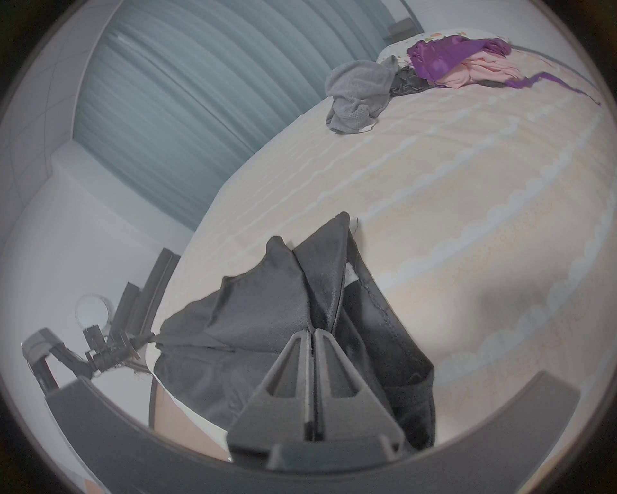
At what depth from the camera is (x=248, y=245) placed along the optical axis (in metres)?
0.305

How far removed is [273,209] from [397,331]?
29.4 cm

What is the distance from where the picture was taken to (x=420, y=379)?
0.071 m

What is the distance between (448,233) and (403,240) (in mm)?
38

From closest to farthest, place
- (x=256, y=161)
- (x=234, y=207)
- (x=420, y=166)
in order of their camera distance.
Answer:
(x=420, y=166)
(x=234, y=207)
(x=256, y=161)

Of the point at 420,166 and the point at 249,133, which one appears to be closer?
the point at 420,166

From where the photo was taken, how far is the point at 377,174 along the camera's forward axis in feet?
0.632

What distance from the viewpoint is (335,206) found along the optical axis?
0.689 ft

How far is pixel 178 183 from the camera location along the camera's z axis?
1.620 meters

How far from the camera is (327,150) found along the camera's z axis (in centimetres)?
31.9

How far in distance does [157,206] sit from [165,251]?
0.692 meters

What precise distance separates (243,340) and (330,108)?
81.7 centimetres

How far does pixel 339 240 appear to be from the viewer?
150 millimetres

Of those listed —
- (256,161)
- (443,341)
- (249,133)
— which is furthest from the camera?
(249,133)

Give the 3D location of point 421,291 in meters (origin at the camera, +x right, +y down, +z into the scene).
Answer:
(0.082, 0.032, 0.104)

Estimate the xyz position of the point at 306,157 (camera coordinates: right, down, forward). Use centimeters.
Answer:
(-0.4, -21.4, 36.9)

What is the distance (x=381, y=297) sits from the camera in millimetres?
118

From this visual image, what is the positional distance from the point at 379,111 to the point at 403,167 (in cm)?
23.3

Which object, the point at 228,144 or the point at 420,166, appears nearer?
the point at 420,166

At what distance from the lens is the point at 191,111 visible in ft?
3.412

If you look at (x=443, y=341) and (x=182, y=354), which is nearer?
(x=443, y=341)

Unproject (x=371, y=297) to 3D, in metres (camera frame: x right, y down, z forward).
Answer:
(0.050, 0.039, 0.123)

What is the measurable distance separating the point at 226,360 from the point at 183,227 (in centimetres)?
271.9
